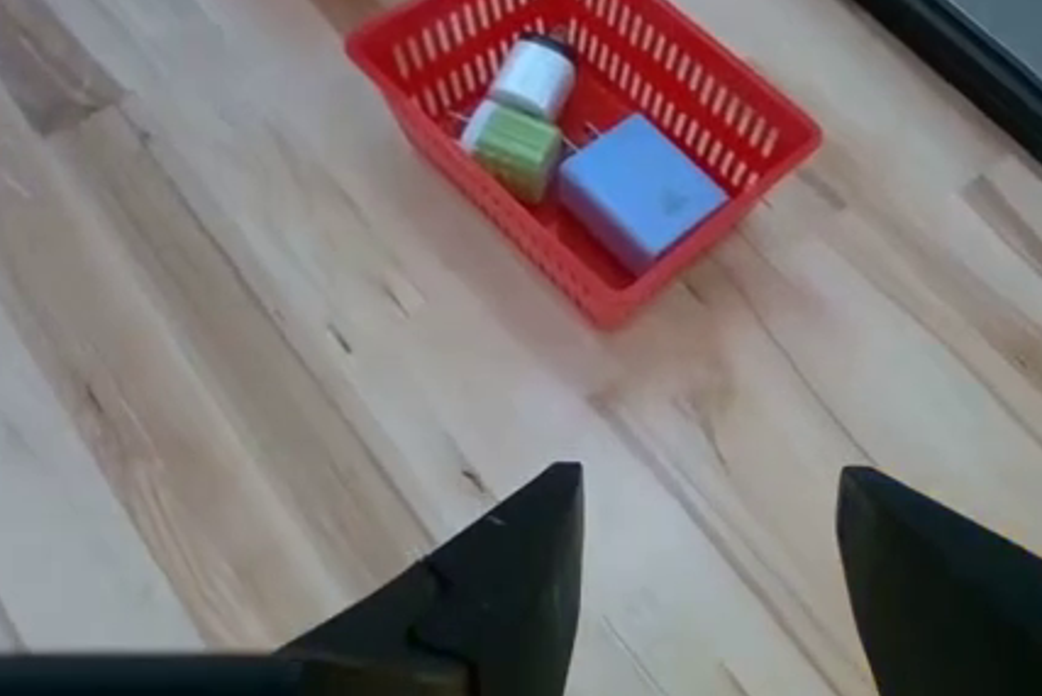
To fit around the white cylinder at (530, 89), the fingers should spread 2.9 centimetres.
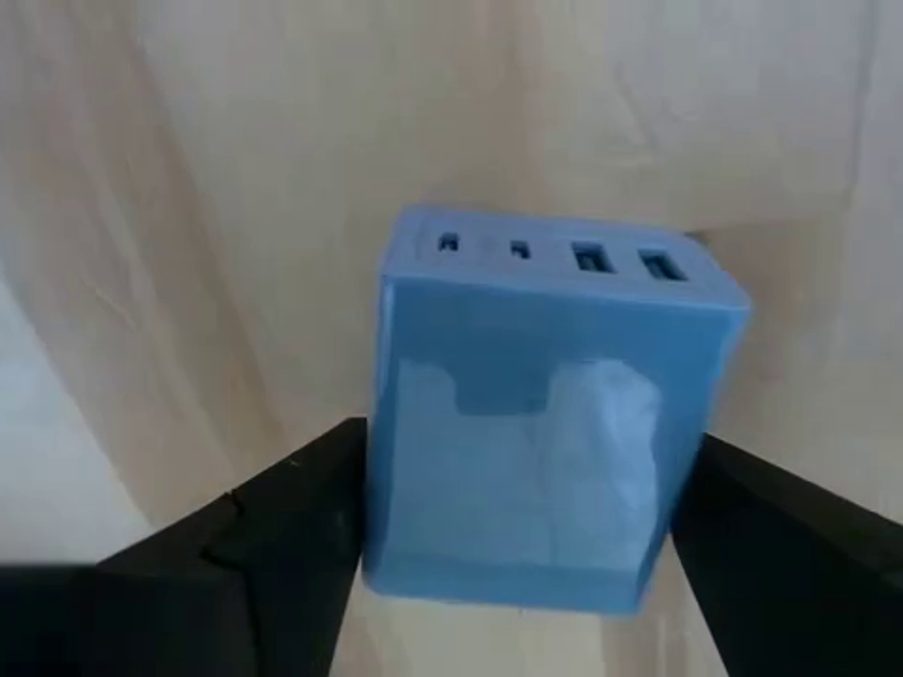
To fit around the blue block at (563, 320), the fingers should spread 4.3 centimetres.
